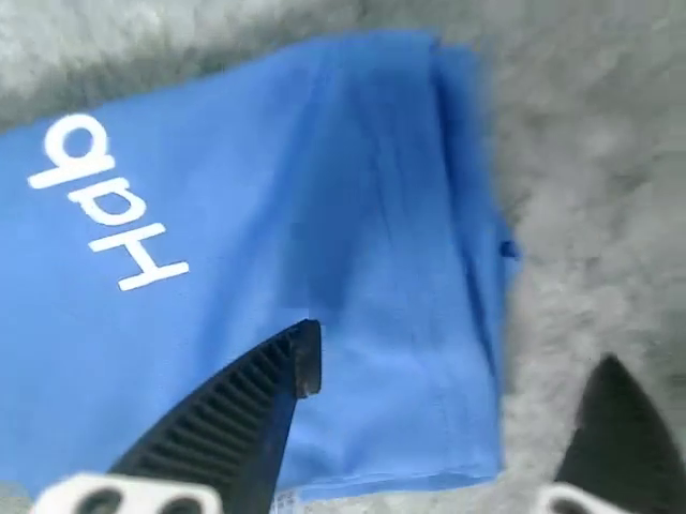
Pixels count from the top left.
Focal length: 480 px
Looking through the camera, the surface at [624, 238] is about 13.9 centimeters away.
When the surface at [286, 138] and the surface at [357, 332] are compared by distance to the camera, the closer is the surface at [286, 138].
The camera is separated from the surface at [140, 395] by 15.0 centimeters.
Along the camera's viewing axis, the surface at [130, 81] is 11.9 centimeters out.
